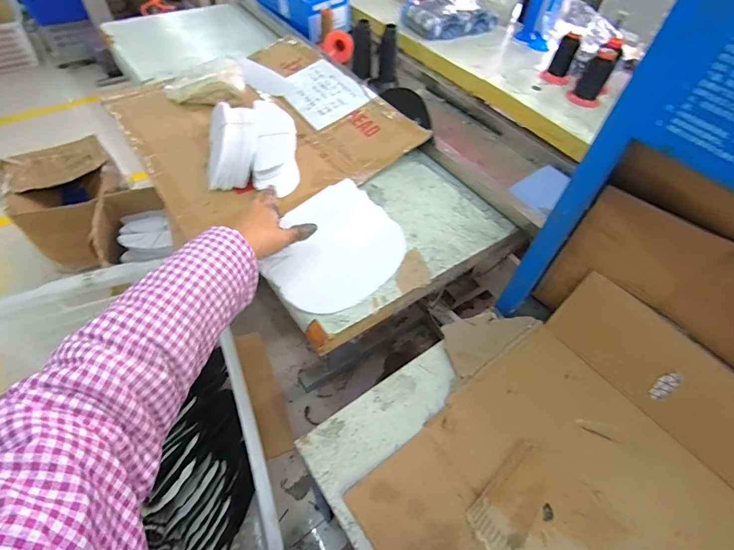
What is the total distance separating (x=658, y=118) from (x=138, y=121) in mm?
903

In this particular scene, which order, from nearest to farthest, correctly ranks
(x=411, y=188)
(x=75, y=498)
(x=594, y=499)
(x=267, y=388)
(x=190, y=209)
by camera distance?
(x=75, y=498) < (x=594, y=499) < (x=190, y=209) < (x=411, y=188) < (x=267, y=388)

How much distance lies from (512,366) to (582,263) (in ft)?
0.571

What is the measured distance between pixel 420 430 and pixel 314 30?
3.328 feet

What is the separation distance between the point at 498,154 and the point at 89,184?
1418mm

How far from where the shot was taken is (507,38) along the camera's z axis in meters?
1.034

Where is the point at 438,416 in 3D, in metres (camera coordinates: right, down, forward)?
(0.095, 0.188, 0.510)

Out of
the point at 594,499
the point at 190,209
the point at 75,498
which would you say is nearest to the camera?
the point at 75,498

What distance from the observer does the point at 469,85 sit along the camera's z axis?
87.9 centimetres

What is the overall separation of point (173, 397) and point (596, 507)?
0.482 meters

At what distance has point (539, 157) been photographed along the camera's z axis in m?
0.796

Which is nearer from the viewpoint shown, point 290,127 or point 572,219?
point 572,219

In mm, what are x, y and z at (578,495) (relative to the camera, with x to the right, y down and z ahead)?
(252, 262, 457)

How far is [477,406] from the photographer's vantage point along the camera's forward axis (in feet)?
1.719

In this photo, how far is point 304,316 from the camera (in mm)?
533

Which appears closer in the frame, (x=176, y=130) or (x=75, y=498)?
(x=75, y=498)

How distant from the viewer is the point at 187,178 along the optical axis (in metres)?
0.670

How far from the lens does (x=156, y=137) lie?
74.2cm

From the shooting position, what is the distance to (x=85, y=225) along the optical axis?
127.5cm

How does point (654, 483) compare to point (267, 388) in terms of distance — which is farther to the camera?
point (267, 388)

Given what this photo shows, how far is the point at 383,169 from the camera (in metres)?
0.739

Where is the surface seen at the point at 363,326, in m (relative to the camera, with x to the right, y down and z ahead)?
(-0.005, 0.074, 0.549)

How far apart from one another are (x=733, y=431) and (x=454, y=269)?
0.388 m
